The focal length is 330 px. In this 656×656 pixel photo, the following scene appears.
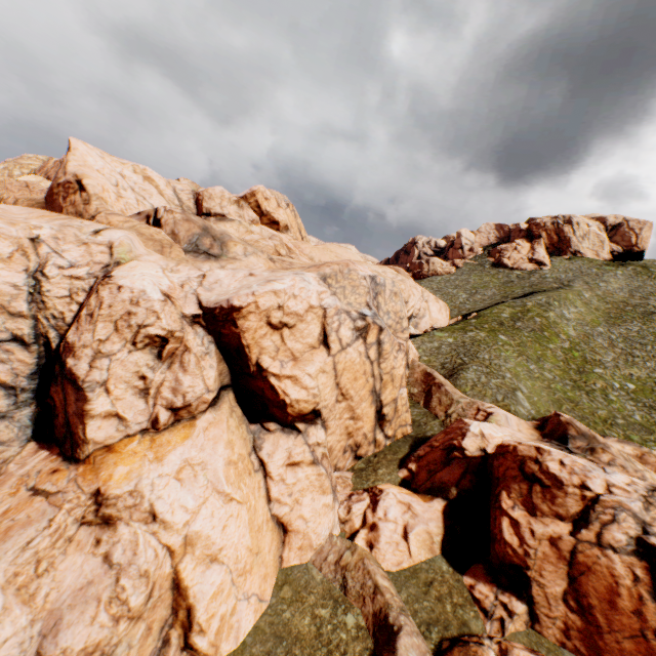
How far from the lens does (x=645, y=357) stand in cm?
4425

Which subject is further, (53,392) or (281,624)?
(53,392)

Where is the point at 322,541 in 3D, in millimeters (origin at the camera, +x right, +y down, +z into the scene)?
(-326, 12349, 18953)

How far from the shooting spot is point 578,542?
15781 millimetres

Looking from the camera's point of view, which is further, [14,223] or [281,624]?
[14,223]

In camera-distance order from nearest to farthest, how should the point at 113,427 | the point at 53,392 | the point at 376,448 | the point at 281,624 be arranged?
the point at 281,624 → the point at 113,427 → the point at 53,392 → the point at 376,448

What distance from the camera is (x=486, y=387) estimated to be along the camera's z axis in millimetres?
35000

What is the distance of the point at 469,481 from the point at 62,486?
22.8 metres

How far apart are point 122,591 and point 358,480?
15.6m

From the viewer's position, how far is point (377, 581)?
16.5 m

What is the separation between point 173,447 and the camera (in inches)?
671

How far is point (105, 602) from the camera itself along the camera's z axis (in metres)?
12.2

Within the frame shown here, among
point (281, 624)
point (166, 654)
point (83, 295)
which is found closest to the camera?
point (166, 654)

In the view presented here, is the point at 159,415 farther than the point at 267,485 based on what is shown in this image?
No

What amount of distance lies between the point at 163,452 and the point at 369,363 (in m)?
14.6

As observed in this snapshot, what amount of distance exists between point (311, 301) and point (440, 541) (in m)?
16.8

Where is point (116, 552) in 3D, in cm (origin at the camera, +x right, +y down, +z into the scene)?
(-854, 908, 1323)

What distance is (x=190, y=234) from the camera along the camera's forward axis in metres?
28.5

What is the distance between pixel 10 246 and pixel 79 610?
64.8 feet

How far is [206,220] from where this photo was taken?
30.4 metres

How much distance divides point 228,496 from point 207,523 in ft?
4.90

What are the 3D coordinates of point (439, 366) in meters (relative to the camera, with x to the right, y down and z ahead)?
(13.40, 4.63, 39.53)

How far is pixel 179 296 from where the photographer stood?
21266mm
